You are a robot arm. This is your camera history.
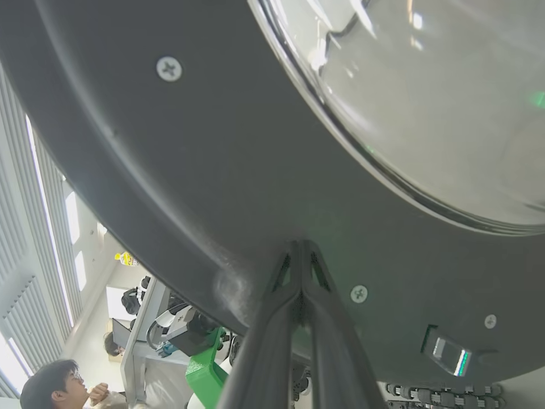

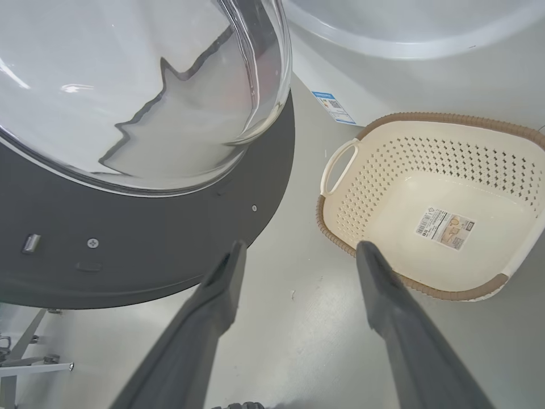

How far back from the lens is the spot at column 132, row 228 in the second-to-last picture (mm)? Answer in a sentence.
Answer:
Looking through the camera, the spot at column 132, row 228 in the second-to-last picture is about 98 millimetres away.
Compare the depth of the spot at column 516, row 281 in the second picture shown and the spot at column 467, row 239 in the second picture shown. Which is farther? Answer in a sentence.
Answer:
From the camera's viewpoint, the farther of the spot at column 516, row 281 in the second picture shown and the spot at column 467, row 239 in the second picture shown is the spot at column 467, row 239 in the second picture shown.
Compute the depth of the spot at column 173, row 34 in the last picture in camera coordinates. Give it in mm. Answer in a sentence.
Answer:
Relative to the camera, the spot at column 173, row 34 in the last picture sits at a depth of 189 millimetres.
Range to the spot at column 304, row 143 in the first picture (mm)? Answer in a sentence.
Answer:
Looking through the camera, the spot at column 304, row 143 in the first picture is about 109 millimetres away.
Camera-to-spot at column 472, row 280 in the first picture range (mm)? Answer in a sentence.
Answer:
The image puts the spot at column 472, row 280 in the first picture at a depth of 120 millimetres.
